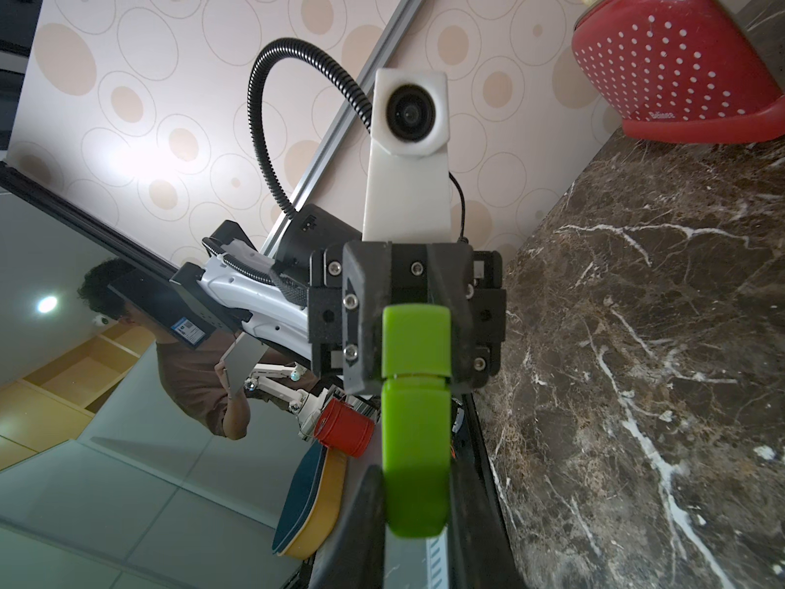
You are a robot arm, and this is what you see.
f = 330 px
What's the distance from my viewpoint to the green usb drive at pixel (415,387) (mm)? 85 mm.
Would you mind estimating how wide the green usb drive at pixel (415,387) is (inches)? Just about 0.7 in.
